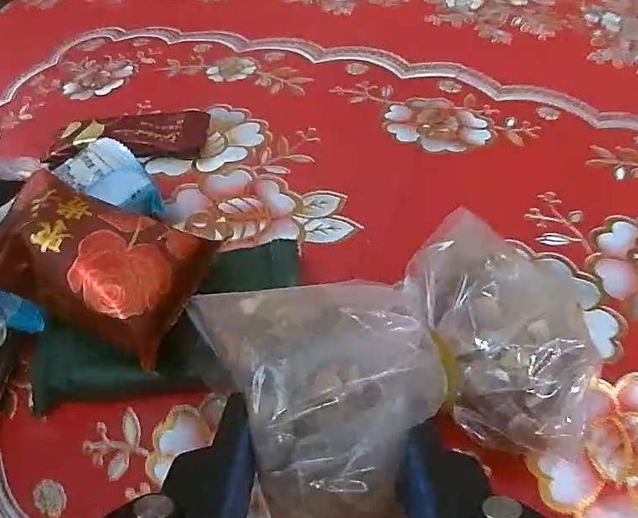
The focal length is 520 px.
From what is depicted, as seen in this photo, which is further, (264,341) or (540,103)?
(540,103)

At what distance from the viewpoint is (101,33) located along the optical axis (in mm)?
337

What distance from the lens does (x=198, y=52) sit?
0.29m

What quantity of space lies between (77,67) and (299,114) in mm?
176

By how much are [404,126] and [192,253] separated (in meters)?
0.12

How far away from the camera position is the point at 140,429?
14.3cm

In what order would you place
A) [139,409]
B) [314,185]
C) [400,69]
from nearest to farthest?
[139,409]
[314,185]
[400,69]

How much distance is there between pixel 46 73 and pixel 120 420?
272mm

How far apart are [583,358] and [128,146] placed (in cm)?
19.8

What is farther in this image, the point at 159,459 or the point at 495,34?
the point at 495,34

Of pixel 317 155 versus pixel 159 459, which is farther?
pixel 317 155

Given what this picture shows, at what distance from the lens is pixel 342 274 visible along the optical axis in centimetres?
17.4

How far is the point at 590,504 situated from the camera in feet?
0.38

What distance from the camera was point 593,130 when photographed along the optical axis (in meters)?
0.22

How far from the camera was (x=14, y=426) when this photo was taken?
0.475 feet

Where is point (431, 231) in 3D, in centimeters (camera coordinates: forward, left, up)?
(18.4, -4.0, 1.0)

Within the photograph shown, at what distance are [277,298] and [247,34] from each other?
22.8 centimetres

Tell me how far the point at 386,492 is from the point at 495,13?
31.1 cm

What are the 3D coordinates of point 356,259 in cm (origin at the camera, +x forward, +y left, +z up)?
(17.8, -1.3, 0.0)

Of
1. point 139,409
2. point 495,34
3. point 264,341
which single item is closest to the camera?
point 264,341

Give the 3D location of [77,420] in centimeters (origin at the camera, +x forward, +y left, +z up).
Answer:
(14.5, 7.6, -5.0)

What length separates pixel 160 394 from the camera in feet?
0.49

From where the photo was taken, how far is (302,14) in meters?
0.32
